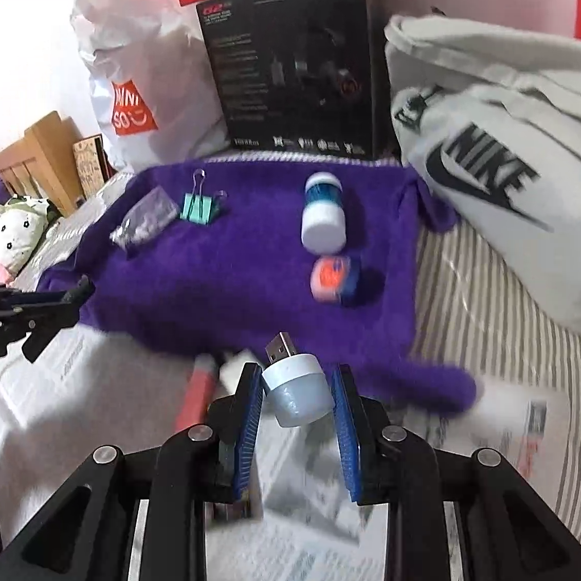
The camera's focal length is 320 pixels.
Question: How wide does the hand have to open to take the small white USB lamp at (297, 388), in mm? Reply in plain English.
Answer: Side to side, the width of the small white USB lamp at (297, 388) is about 22 millimetres.

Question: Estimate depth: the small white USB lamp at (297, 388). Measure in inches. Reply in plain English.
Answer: The small white USB lamp at (297, 388) appears at a camera distance of 4.2 inches.

